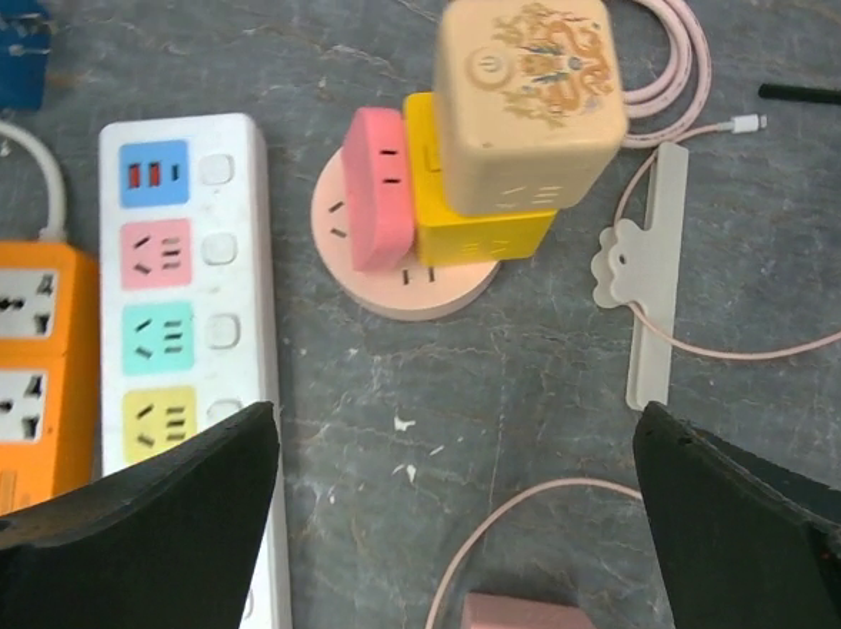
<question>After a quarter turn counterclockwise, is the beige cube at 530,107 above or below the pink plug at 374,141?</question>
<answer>Above</answer>
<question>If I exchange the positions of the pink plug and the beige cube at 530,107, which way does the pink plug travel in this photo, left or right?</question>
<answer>Right</answer>
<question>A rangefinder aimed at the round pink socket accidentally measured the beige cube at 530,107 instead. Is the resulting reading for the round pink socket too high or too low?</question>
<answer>Too low</answer>
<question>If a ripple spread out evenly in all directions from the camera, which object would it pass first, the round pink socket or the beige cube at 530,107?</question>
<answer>The beige cube</answer>
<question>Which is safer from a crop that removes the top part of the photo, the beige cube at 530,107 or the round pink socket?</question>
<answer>The round pink socket</answer>
